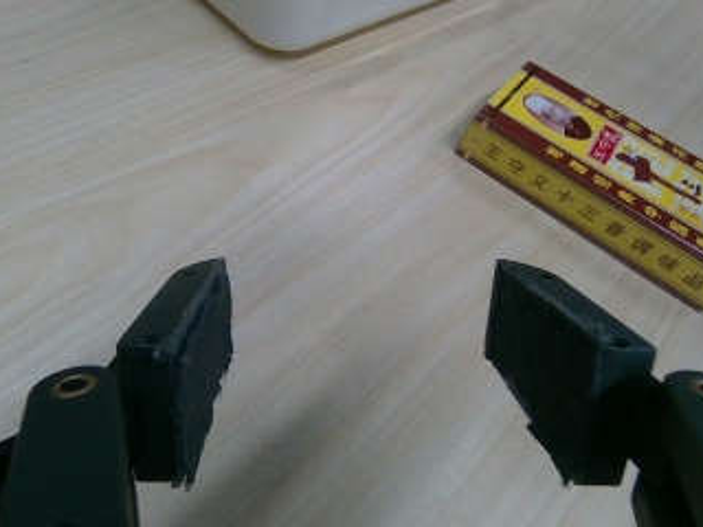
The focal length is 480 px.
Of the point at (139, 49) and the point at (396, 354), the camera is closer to the point at (396, 354).
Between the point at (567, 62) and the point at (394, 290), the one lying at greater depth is the point at (567, 62).
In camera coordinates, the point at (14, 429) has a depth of 122 mm.
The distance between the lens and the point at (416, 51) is 259 mm.
